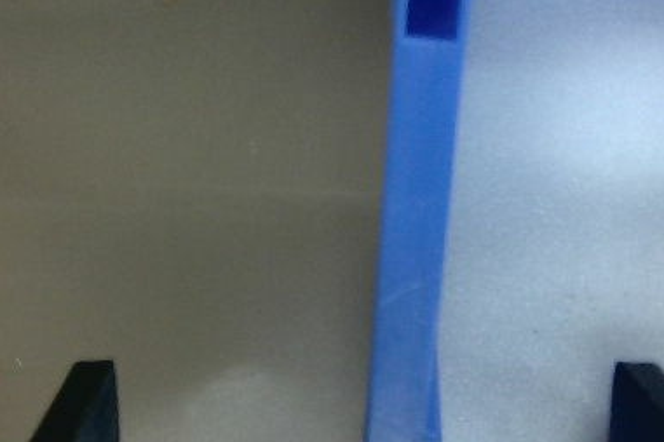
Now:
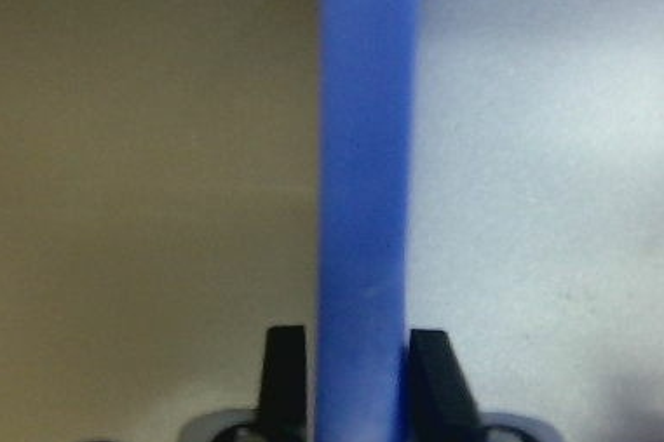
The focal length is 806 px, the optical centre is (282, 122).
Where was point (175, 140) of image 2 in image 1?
[232, 149]
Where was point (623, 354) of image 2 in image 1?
[618, 346]
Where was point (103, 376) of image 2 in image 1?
[156, 357]
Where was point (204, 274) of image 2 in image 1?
[252, 267]
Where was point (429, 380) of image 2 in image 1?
on the gripper
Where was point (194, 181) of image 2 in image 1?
[247, 186]
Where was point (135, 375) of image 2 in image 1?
[184, 356]
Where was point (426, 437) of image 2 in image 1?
on the gripper
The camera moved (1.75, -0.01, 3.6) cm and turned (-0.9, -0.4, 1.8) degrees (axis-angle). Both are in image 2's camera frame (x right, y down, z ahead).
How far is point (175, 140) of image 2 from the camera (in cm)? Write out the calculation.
Same point in image 1: (232, 149)
Lens distortion: small
With the camera's turn undone = (232, 149) rotated by (0.9, 0.4, -1.8) degrees = (238, 138)
Shift in x = 238 - 175 = 63 px
Pixels from centre = 238 - 282 = -44 px
Depth = (focal length * move right - pixels from centre * move ahead) / shift = (806 * 1.75 - (-44) * 3.6) / 63 = (1410.5 - (-158.4)) / 63 = 1568.9 / 63 = 24.9 cm
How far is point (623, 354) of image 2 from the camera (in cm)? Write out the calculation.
Same point in image 1: (618, 346)
Lens distortion: small
With the camera's turn undone = (618, 346) rotated by (0.9, 0.4, -1.8) degrees = (630, 322)
Shift in y = 322 - 354 = -32 px
Pixels from centre = 322 - 122 = 200 px
Depth = (focal length * move down - pixels from centre * move ahead) / shift = (806 * (-0.01) - 200 * 3.6) / (-32) = (-8.06 - 720) / (-32) = -728.06 / (-32) = 22.8 cm
